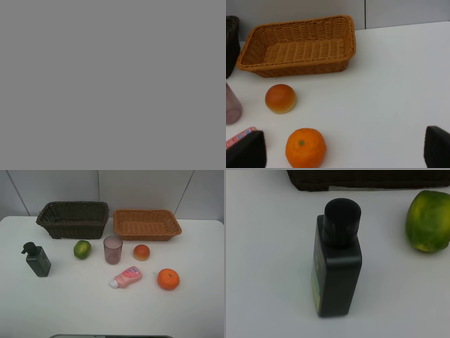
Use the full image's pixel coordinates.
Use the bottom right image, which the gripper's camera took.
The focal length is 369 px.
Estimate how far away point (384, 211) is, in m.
0.512
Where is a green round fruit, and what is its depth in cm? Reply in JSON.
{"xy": [433, 221], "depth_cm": 43.4}
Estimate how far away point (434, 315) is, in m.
0.417
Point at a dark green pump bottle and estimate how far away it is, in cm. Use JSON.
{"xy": [336, 262], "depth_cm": 33.4}
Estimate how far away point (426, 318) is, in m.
0.415
